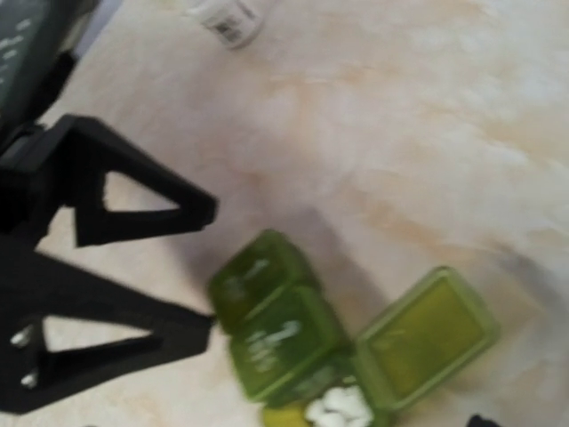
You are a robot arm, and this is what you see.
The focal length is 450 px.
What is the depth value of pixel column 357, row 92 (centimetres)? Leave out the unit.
21.6
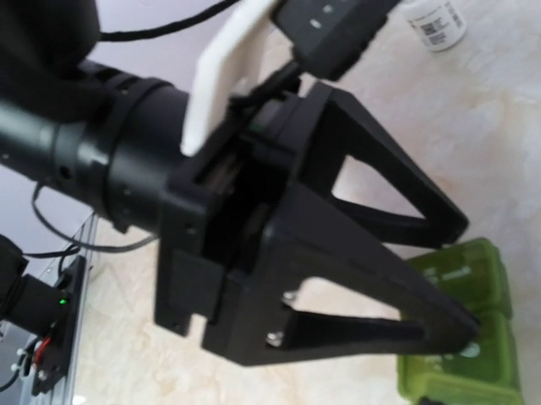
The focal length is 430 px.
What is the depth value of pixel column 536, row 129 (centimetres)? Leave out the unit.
18.7
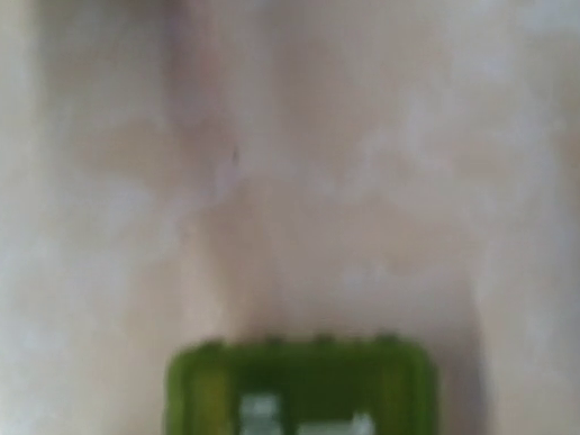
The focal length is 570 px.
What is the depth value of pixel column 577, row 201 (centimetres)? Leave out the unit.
11.4
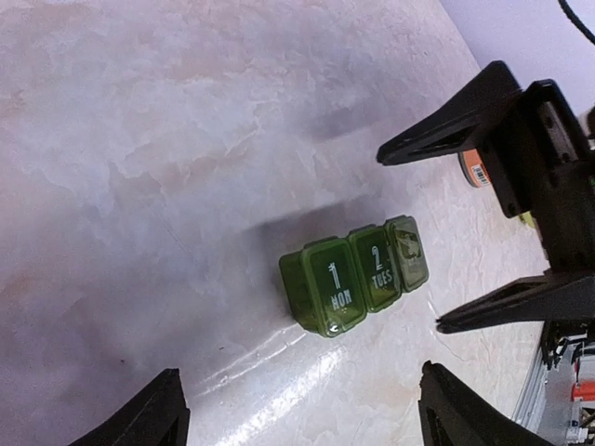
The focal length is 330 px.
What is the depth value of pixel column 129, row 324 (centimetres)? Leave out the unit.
10.9
